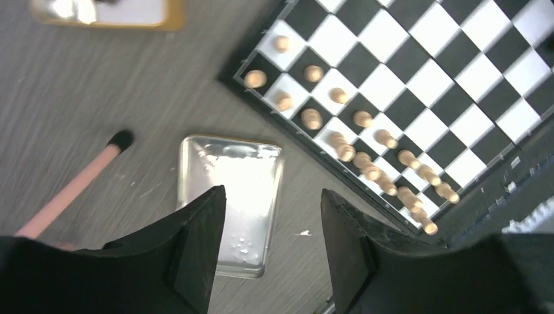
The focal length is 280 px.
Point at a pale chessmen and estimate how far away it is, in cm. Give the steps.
Position in the image: (310, 117)
Edge pixels: (309, 109), (313, 129)
Apparent span = √((313 − 309)² + (129 − 109)²) = 20 px
Actual span ≈ 2.2 cm
Distance = focal length × actual span / apparent span = 280 × 2.2 / 20 = 30.8 cm
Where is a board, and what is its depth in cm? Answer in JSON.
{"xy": [439, 65], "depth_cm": 28.8}
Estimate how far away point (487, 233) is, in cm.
37.4
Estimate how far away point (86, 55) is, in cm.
30.2
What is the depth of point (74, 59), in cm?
30.4
